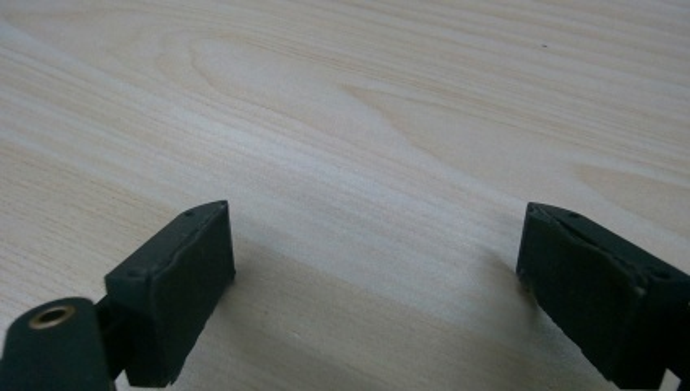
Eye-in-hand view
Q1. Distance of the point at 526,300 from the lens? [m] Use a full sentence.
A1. The estimated depth of the point at 526,300 from the camera is 0.10 meters.

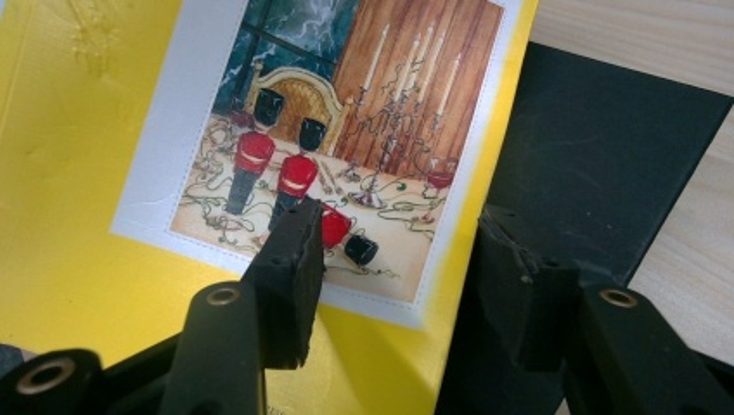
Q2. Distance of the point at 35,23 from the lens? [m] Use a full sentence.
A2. The estimated depth of the point at 35,23 from the camera is 0.13 meters.

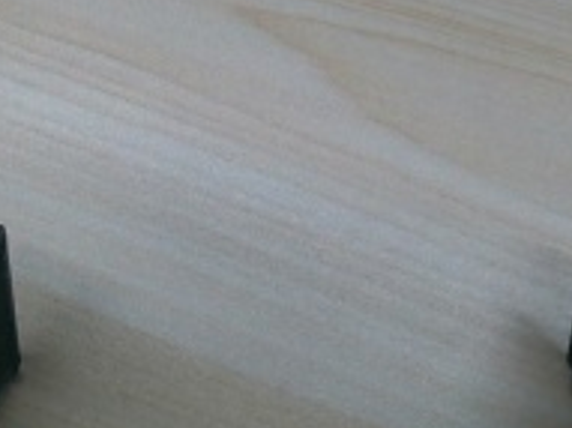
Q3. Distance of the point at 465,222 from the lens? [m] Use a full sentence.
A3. The estimated depth of the point at 465,222 from the camera is 0.12 meters.

